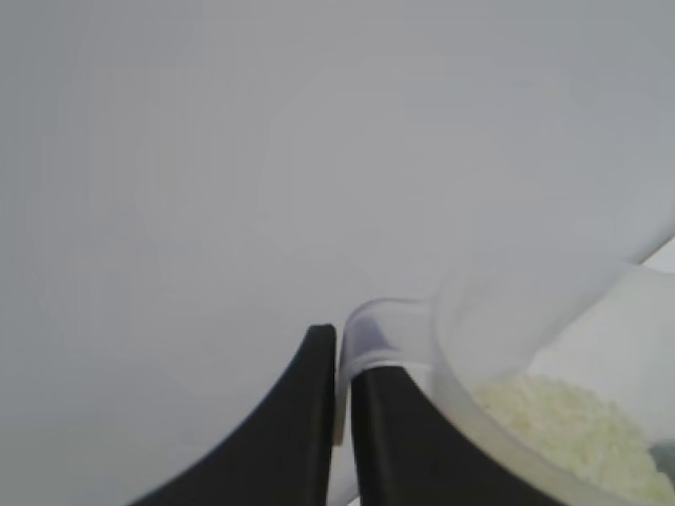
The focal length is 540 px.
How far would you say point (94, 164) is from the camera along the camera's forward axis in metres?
0.338

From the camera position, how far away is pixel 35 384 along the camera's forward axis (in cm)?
35.8

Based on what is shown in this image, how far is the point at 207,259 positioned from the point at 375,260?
0.439 feet

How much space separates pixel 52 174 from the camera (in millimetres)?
327

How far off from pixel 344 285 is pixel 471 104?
17.5 cm

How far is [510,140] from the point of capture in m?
0.456

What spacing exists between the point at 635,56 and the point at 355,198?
0.948ft

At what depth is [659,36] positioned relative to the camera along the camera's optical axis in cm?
48.9

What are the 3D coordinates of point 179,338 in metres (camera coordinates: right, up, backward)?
(-0.117, -0.071, -0.387)

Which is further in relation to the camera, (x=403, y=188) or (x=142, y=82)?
(x=403, y=188)

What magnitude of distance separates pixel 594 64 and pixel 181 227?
0.364 m

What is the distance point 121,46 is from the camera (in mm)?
331

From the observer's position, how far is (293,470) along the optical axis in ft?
0.222

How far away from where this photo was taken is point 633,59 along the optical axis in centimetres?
48.3

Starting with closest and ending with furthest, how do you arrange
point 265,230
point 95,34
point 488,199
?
point 95,34, point 265,230, point 488,199

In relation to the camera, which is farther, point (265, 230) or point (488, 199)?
point (488, 199)

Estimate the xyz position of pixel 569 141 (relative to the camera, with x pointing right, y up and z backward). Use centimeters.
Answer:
(19.7, 8.5, -47.9)

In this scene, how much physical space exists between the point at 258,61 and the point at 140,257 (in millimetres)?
153

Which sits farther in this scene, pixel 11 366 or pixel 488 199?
pixel 488 199

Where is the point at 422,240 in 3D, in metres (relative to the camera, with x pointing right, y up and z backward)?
(0.064, -0.001, -0.449)

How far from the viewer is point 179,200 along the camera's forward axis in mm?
363

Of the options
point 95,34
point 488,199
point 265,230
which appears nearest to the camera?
point 95,34

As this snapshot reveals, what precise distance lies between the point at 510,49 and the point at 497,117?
53 millimetres
